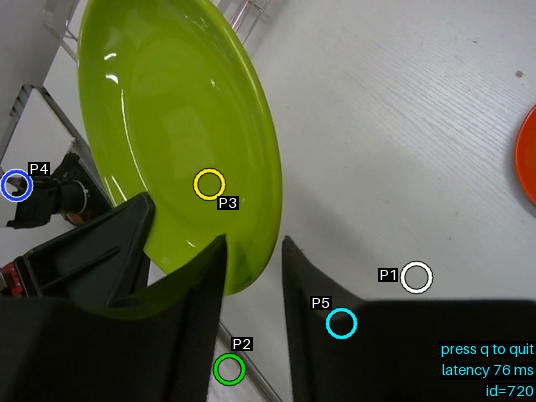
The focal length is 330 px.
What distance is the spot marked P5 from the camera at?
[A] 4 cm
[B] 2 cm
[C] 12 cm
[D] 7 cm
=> A
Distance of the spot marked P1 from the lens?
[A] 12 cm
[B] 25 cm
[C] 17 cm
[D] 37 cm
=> D
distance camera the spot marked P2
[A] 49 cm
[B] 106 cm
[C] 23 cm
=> A
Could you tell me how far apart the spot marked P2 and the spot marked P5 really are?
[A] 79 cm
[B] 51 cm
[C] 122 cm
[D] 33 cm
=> B
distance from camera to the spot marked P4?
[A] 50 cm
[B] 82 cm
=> A
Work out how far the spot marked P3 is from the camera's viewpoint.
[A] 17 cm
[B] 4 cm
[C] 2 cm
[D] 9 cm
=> A
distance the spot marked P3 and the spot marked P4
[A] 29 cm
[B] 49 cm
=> B
